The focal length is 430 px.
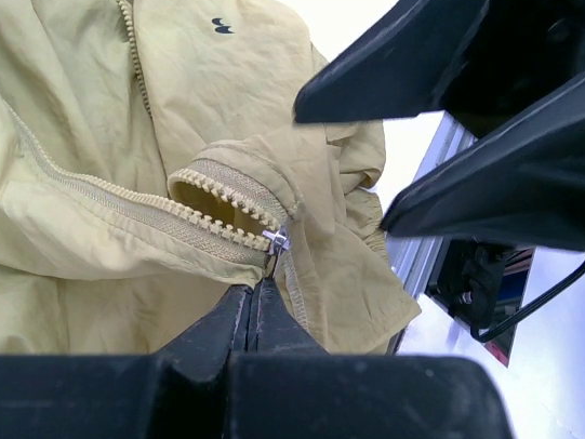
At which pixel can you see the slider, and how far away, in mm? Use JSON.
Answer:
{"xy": [276, 240], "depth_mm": 141}

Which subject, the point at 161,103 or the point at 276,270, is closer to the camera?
the point at 276,270

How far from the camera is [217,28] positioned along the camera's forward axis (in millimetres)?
313

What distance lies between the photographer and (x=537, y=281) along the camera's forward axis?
46.2 centimetres

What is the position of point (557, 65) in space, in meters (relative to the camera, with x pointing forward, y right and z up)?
(0.146, 0.088, 0.051)

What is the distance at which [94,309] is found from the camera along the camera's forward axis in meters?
0.23

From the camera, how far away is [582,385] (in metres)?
0.44

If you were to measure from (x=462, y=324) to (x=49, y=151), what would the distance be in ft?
1.15

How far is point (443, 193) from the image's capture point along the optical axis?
108mm

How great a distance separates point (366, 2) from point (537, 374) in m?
0.43

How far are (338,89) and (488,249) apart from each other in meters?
0.34

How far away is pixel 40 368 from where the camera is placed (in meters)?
0.03

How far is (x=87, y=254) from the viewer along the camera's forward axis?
151 mm

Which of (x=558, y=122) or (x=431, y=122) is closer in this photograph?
(x=558, y=122)

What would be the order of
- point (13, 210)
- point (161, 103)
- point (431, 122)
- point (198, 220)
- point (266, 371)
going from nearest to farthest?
point (266, 371)
point (198, 220)
point (13, 210)
point (161, 103)
point (431, 122)

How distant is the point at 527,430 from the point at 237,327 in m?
0.40

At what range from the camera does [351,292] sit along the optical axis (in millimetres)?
298

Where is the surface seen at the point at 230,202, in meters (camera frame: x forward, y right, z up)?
(0.140, -0.020, 0.005)
